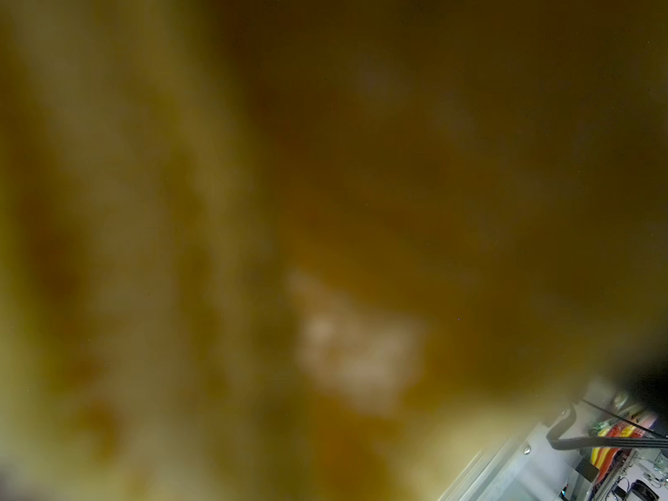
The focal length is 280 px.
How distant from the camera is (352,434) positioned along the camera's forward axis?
0.10 metres

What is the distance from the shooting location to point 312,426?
0.249ft

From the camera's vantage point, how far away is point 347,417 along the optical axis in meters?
0.10

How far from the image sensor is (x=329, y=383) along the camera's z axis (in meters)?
0.09

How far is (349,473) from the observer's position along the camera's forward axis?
10.1 centimetres

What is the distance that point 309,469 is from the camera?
81 mm

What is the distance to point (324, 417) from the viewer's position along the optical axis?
0.08 meters

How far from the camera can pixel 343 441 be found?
0.10m
